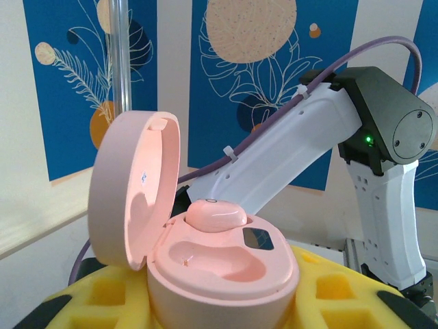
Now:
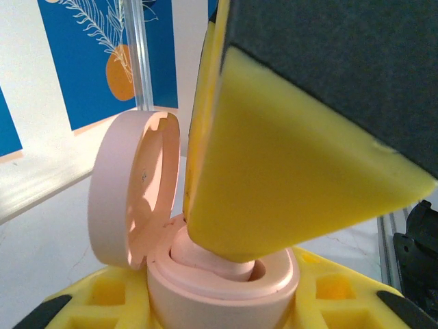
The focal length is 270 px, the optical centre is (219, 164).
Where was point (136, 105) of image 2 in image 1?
hidden
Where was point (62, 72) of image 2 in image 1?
[47, 126]
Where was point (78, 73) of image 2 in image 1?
[62, 126]
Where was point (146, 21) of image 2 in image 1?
[133, 81]
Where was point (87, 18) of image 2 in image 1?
[77, 78]
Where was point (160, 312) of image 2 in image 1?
moved
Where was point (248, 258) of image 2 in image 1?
moved
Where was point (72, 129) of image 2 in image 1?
[50, 179]
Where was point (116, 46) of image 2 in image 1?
[101, 102]
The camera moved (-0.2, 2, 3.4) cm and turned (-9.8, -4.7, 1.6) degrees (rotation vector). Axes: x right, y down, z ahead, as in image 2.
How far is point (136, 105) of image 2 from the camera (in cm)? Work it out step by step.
Match in image 1: hidden, so can't triangulate
Depth ≈ 88.8 cm
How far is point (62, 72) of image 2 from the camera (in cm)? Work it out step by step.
Match in image 1: (47, 126)
Lens distortion: small
Without the rotation = (47, 126) rotated by (9.8, 4.7, -1.6) degrees = (69, 85)
Shift in y = 85 - 72 = 13 px
Pixels from centre = 85 - 164 = -79 px
Depth = (focal length * move down - pixels from centre * move ahead) / shift = (270 * 2 - (-79) * 3.4) / 13 = (540 - (-268.6)) / 13 = 808.6 / 13 = 62.2 cm
